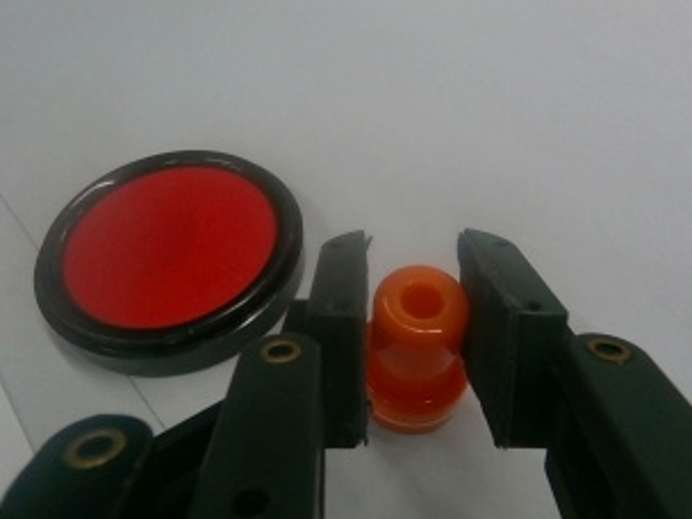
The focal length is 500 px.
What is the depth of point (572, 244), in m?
0.145
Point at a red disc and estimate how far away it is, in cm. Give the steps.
Location: (171, 242)
Opposite edges: (64, 282), (274, 212)
Size in pixels = sqrt((274 - 64)^2 + (282 - 212)^2) = 221 px
Actual size ≈ 5.4 cm
Distance from the camera = focal length * actual size / size in pixels = 500 * 5.4 / 221 = 12.2 cm
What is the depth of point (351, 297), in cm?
7.9
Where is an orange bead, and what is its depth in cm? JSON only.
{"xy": [419, 319], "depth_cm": 8.9}
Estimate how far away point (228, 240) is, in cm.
13.0
